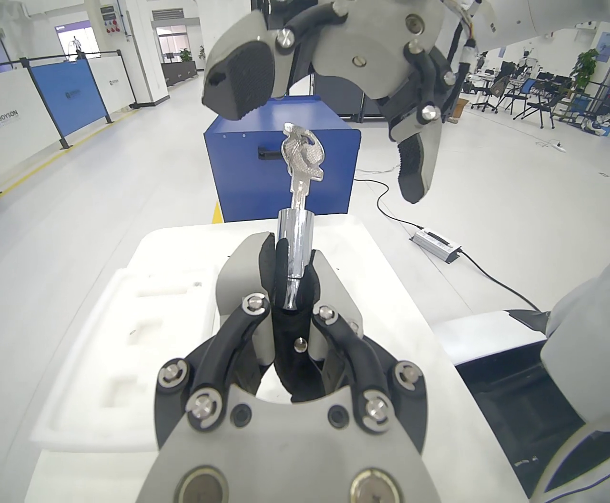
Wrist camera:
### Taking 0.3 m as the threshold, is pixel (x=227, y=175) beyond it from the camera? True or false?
true

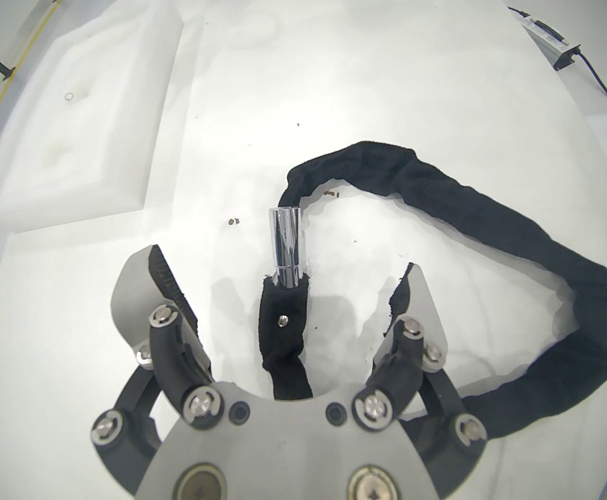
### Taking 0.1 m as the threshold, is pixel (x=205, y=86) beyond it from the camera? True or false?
true

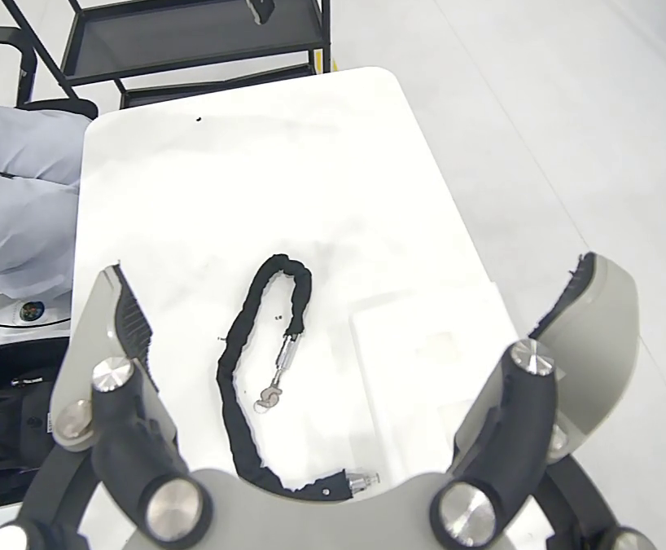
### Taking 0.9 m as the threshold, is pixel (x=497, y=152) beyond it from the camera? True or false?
true

